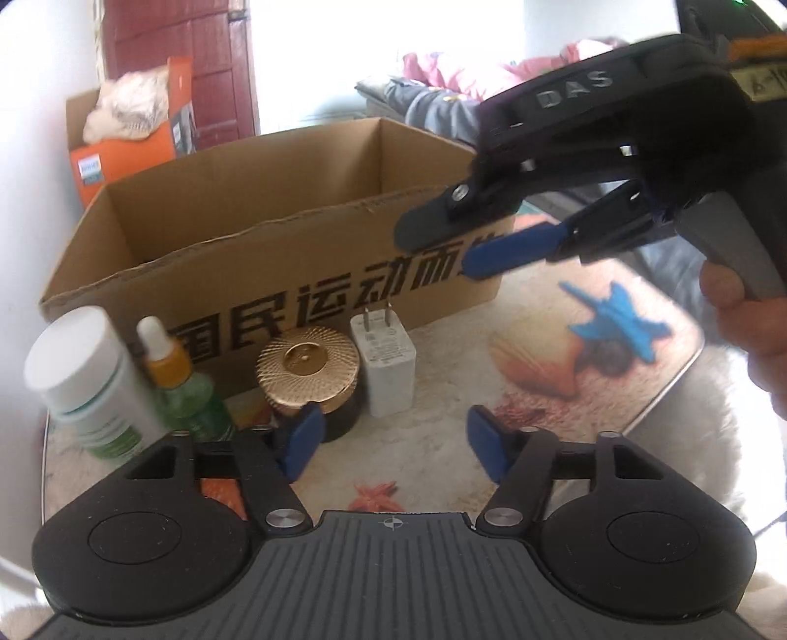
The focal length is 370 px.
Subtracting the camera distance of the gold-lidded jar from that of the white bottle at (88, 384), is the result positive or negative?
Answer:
Negative.
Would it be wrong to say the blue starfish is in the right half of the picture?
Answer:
No.
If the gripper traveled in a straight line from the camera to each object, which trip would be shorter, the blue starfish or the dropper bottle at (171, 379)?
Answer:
The dropper bottle.
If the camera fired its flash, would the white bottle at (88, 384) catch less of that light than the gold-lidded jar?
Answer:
No.
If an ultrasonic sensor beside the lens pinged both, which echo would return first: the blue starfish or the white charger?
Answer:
The white charger.
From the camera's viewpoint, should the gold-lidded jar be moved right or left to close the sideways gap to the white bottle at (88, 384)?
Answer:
Left.
